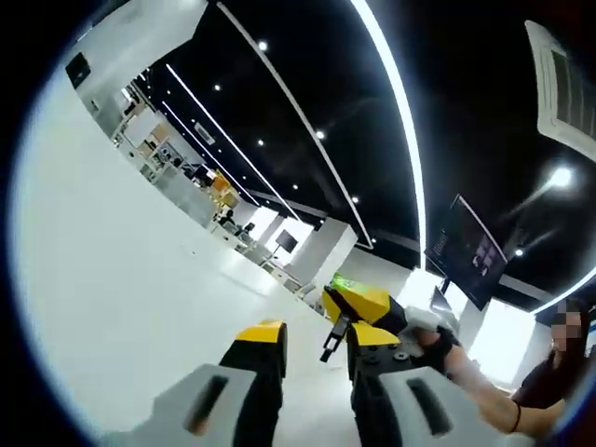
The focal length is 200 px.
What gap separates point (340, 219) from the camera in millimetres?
5104

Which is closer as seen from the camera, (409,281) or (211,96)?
(211,96)

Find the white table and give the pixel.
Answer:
[121, 280]

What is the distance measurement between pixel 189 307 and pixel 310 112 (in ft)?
10.32

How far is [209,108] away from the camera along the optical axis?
3.86m

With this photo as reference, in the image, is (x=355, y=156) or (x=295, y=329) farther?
(x=355, y=156)

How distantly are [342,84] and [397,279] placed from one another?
4.68m

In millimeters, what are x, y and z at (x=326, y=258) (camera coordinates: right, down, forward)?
(298, 655, 4371)

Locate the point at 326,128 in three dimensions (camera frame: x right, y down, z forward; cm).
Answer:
(21.0, -159.9, 281.2)

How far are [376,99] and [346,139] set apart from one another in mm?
935

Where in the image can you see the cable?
(331, 343)

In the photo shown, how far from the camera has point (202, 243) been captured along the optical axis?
1.641ft

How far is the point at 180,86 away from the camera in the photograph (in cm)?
316.7

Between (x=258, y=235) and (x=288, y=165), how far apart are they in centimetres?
269.3

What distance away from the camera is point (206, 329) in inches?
6.06

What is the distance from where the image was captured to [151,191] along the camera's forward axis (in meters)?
0.49

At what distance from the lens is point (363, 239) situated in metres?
5.22

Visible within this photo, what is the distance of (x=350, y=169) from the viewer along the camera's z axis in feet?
11.03

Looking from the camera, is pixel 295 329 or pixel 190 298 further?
pixel 295 329
